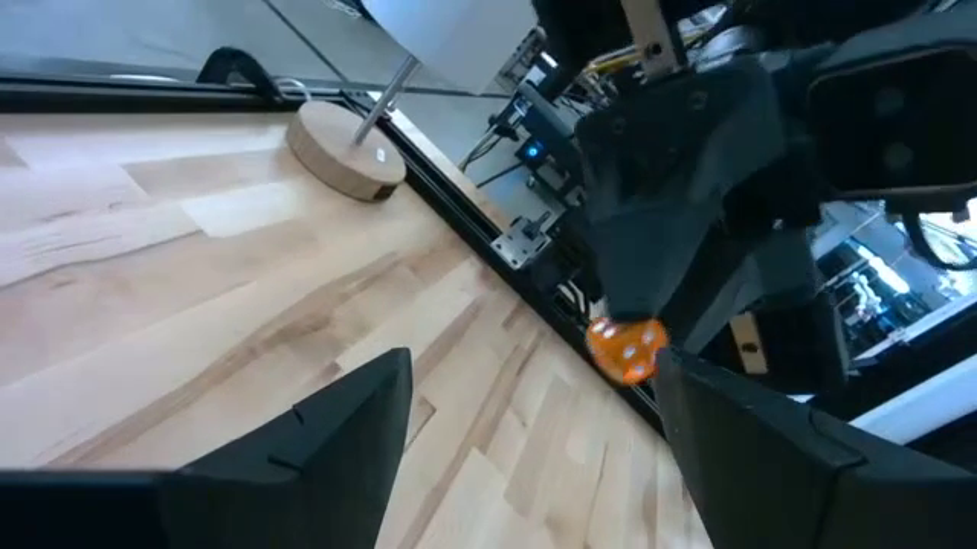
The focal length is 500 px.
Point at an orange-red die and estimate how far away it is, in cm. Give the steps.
Position in the image: (626, 343)
Edges: (625, 383), (627, 324)
Size in the image = sqrt((627 - 625)**2 + (383 - 324)**2) = 59 px
Physical size ~ 1.4 cm
Distance = focal length * physical size / size in the image = 500 * 1.4 / 59 = 11.9 cm
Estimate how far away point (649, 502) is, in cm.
54.3
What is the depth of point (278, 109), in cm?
56.3
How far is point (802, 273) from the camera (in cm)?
15.9
